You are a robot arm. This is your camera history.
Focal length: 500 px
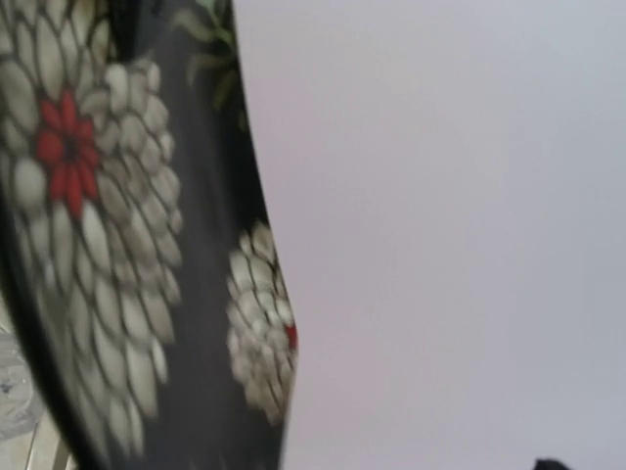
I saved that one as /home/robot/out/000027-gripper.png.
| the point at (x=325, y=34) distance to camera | 53.9 cm. |
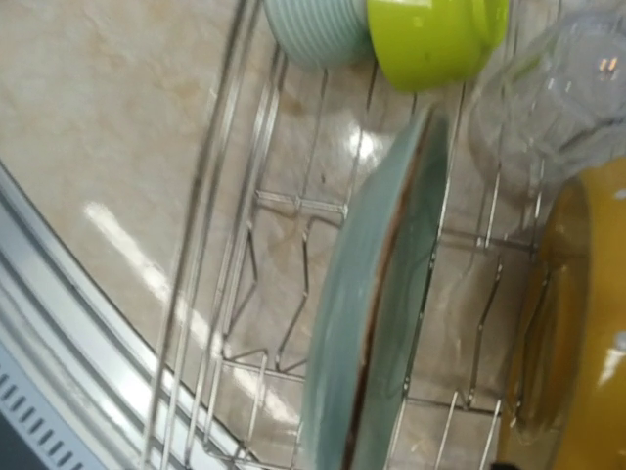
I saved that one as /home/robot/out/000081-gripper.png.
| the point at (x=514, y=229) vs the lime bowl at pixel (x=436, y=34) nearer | The lime bowl at pixel (x=436, y=34). |
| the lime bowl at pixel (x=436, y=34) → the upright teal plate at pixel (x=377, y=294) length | 16.5 cm. |
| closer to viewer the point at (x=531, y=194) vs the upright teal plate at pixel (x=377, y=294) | The upright teal plate at pixel (x=377, y=294). |
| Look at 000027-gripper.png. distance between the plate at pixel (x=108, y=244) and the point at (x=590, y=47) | 57.5 cm. |
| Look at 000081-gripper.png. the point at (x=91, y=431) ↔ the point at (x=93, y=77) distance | 26.0 cm. |
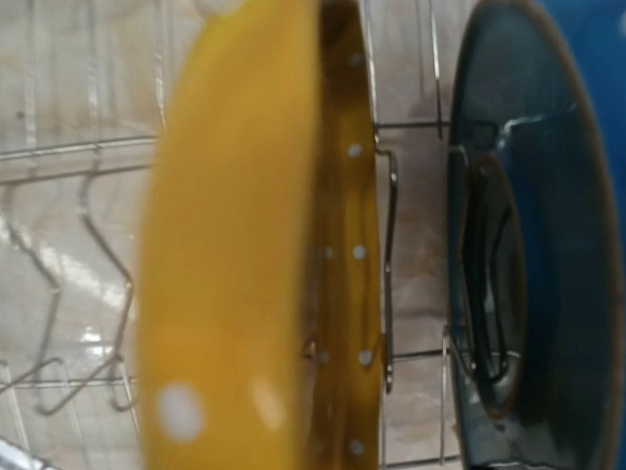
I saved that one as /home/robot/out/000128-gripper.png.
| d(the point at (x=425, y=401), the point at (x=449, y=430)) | 2.5 cm. |
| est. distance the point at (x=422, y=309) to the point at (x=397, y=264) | 2.8 cm. |
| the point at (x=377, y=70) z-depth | 23.5 cm. |
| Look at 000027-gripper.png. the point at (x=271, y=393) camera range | 21.3 cm. |
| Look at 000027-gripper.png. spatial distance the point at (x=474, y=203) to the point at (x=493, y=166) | 4.8 cm. |
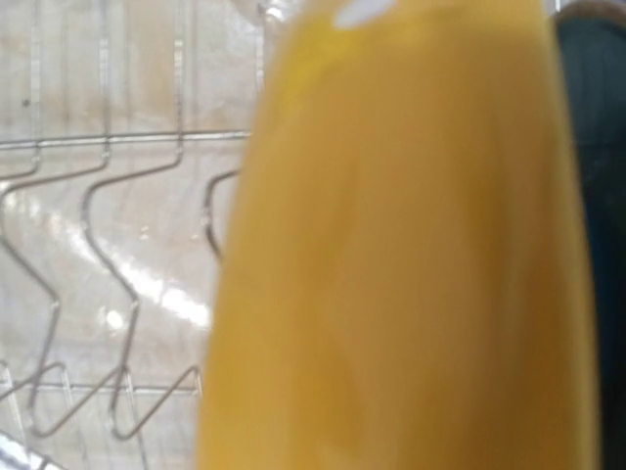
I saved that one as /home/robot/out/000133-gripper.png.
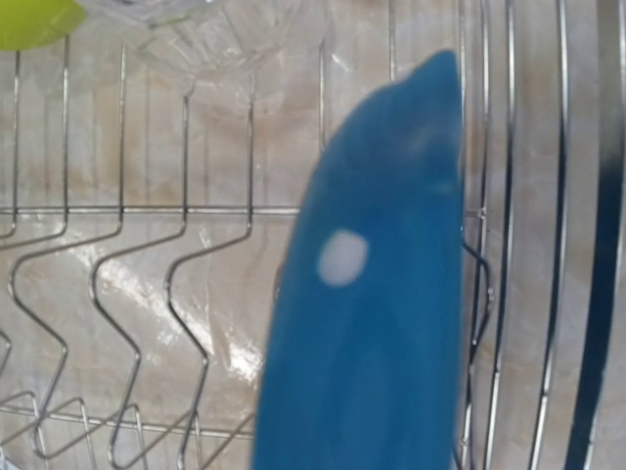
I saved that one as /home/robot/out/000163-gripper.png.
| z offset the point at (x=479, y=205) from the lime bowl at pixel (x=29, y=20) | 6.5 cm. |
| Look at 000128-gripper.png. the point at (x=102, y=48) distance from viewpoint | 22.1 cm. |
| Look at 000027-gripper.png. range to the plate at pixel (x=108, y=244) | 12.3 cm. |
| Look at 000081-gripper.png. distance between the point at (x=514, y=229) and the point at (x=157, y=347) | 25.7 cm. |
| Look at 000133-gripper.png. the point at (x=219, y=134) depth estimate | 21.2 cm. |
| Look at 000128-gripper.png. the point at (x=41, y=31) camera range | 21.7 cm. |
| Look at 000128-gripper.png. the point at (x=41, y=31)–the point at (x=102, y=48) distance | 3.4 cm. |
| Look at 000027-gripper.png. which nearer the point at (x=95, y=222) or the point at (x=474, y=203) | The point at (x=95, y=222). |
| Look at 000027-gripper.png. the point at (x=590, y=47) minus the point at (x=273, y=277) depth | 25.2 cm. |
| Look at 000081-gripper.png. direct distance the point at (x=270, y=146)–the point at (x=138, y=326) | 15.4 cm. |
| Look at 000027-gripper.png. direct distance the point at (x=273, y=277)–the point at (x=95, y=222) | 14.0 cm. |
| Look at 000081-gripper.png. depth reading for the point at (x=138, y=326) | 33.3 cm. |
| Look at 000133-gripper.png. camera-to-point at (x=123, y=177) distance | 21.4 cm. |
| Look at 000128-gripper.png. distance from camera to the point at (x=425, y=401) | 26.4 cm. |
